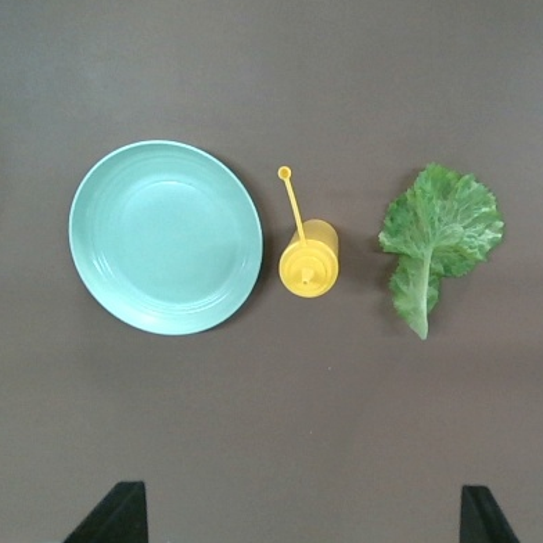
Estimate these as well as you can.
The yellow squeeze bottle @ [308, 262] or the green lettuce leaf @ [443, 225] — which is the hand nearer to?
closer: the yellow squeeze bottle
